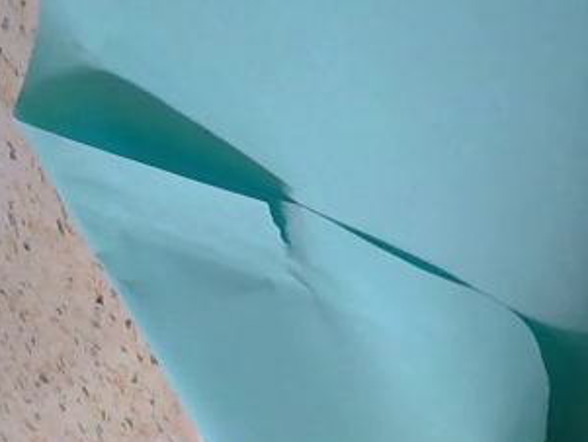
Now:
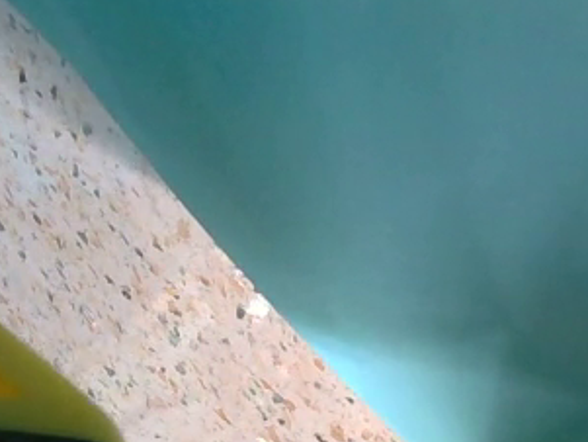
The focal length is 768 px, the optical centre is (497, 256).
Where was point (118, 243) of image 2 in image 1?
[163, 440]
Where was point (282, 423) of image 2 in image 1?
out of view
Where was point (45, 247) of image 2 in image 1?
[88, 412]
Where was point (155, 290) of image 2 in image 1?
out of view
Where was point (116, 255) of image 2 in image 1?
out of view
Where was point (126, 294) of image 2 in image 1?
out of view
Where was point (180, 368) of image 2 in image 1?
out of view
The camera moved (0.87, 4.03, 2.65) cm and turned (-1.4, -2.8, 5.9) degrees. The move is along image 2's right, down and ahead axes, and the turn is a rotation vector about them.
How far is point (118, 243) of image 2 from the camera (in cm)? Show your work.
In image 1: (163, 440)
Lens distortion: small
Without the rotation = (163, 440) rotated by (1.4, 2.8, -5.9) degrees = (228, 448)
Parallax in y = 448 - 243 = 205 px
Pixels from centre = 448 - 256 = 192 px
Depth = (focal length × move down - pixels from centre × move ahead) / parallax = (768 × 4.03 - 192 × 2.65) / 205 = (3095.04 - 508.8) / 205 = 2586.24 / 205 = 12.6 cm
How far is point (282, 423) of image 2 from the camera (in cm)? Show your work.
In image 1: out of view, so can't triangulate
Depth ≈ 11.7 cm
